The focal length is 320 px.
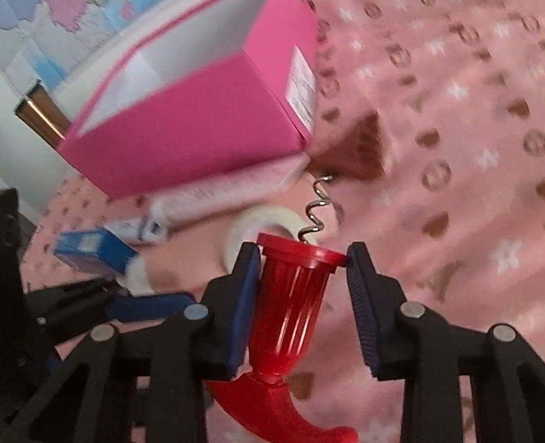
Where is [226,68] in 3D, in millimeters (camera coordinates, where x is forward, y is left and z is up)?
(192, 33, 101)

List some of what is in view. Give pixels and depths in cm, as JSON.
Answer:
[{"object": "open pink box", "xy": [206, 112], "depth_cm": 23.0}, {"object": "red plastic corkscrew", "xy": [291, 301], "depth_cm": 10.6}]

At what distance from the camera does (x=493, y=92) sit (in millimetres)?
187

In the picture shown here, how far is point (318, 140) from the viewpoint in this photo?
25.8 centimetres

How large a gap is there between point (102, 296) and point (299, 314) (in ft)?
0.46

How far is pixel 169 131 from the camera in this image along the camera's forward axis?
255mm

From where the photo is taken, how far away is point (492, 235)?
0.467 feet

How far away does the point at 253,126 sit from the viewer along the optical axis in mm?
238

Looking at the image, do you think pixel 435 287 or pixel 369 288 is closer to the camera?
pixel 369 288

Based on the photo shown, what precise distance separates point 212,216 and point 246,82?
3.99 inches

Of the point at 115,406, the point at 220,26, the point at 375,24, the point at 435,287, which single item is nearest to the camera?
the point at 115,406

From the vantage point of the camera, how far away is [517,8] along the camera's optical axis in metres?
0.21

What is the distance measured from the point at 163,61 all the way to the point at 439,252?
19.21 inches

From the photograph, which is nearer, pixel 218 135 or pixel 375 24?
pixel 218 135

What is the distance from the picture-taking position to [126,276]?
235 mm

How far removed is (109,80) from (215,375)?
1.512ft

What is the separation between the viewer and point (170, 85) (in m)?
0.21

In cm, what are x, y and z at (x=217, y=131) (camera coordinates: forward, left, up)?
(24.7, 4.6, 7.3)
